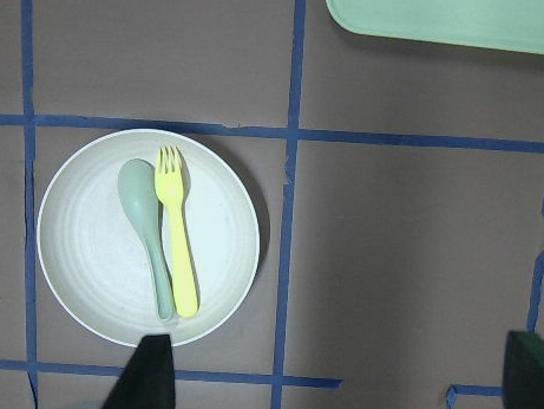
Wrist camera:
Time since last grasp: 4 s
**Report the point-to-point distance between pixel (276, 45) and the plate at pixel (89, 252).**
25.6cm.

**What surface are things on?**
A flat grey-brown surface with blue lines

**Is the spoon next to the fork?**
Yes, the spoon is right beside the fork.

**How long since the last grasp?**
It has been 4 seconds since the last grasp.

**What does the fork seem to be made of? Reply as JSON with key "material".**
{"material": "plastic"}

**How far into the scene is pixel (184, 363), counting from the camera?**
54.0cm.

